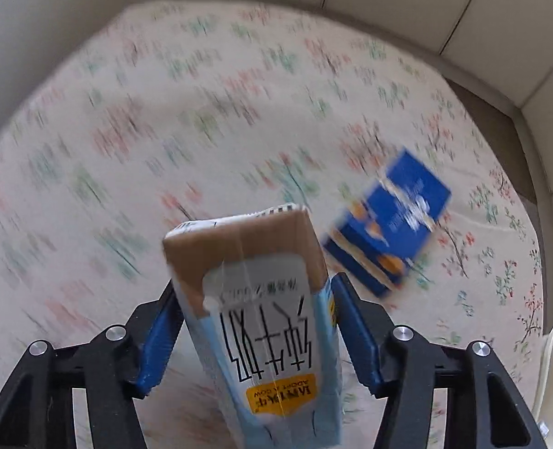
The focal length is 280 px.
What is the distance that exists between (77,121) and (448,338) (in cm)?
36.0

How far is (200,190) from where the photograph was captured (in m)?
0.191

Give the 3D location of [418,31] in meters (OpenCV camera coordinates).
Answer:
(0.446, -0.576, 0.627)

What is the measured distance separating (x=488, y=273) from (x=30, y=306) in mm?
371

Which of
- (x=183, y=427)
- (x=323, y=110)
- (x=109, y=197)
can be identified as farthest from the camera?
(x=323, y=110)

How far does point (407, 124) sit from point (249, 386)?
0.850 feet

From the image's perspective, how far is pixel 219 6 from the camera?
276mm

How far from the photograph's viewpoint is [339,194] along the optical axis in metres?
0.205

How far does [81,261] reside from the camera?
6.22 inches

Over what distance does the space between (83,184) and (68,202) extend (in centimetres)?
1.9

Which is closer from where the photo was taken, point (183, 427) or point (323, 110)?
point (183, 427)

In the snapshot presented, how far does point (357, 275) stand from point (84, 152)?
23.0 cm

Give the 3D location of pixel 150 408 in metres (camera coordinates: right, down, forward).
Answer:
(-0.074, 0.113, 0.132)

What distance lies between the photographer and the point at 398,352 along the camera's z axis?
2.79 inches

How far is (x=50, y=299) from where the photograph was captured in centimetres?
14.3

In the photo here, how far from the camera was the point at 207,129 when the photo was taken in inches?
8.11

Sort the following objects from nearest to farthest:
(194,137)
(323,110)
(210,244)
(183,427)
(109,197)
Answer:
(210,244) → (183,427) → (109,197) → (194,137) → (323,110)

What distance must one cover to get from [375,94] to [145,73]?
22.7 cm

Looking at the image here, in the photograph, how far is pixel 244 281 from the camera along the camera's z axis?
0.083m

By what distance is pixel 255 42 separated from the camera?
9.79 inches

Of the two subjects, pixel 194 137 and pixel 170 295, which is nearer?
pixel 170 295

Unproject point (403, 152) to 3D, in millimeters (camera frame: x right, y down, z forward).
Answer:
(104, -58, 209)

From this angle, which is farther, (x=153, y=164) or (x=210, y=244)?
(x=153, y=164)
